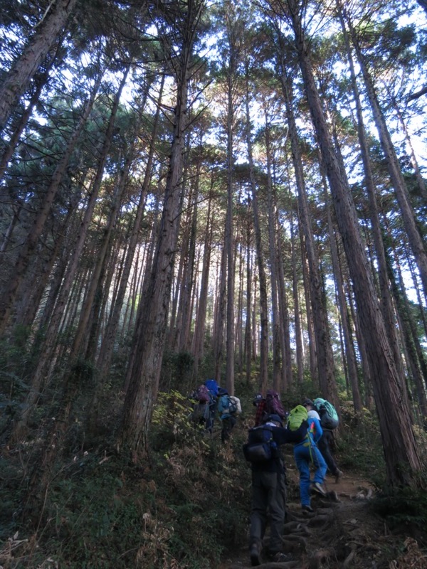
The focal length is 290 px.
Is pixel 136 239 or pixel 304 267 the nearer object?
pixel 136 239

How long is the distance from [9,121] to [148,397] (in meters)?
12.0

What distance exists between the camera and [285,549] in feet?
11.9

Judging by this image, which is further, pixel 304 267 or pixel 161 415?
pixel 304 267

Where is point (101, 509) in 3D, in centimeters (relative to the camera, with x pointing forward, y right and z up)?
(311, -120, -242)

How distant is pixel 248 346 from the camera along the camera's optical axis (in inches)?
665

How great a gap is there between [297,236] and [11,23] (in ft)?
62.4

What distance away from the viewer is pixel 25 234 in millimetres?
20391

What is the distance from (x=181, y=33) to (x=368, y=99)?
991cm

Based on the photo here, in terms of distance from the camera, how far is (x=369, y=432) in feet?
31.2

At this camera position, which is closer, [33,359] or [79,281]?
[33,359]

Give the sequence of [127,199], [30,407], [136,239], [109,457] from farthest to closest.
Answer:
[127,199], [136,239], [30,407], [109,457]

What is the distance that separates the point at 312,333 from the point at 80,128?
64.6ft

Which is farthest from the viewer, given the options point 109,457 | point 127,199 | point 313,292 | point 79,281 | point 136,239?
point 79,281

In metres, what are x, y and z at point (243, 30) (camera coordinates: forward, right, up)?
(14.27, 1.45, 12.53)

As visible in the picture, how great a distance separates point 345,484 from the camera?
5828 millimetres

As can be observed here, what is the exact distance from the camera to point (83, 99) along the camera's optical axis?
9734mm

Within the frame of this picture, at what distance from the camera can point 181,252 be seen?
18672 millimetres

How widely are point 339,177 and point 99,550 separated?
253 inches

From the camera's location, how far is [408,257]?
61.7 ft

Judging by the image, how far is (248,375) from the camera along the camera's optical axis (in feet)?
51.1

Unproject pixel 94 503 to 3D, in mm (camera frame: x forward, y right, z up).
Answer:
(3160, -1301, -2388)

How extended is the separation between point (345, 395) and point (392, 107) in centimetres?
1460
